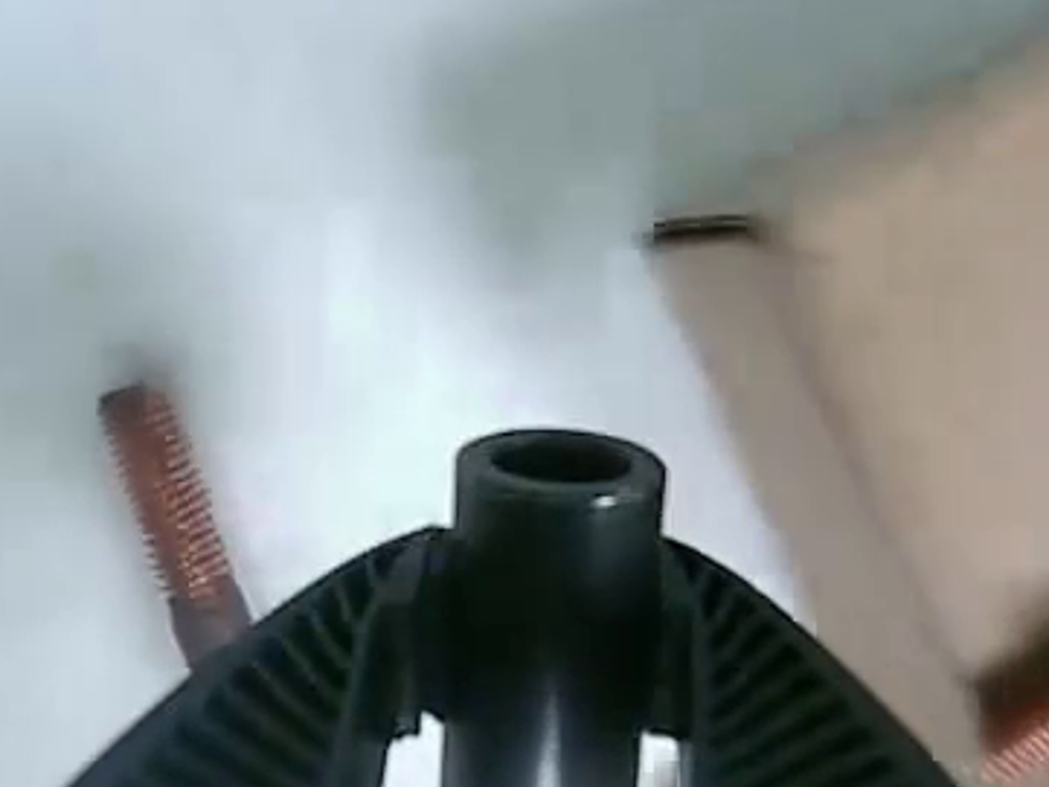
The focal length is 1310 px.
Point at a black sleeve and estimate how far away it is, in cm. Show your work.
Pixel: (556, 695)
Edges: (426, 633), (657, 662)
Size in pixels = √((657 - 426)² + (662 - 633)²) = 233 px
True size ≈ 2.3 cm
Depth = focal length × true size / size in pixels = 1310 × 2.3 / 233 = 12.9 cm
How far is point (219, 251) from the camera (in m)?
0.17
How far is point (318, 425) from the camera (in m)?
0.17
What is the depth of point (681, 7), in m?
0.17
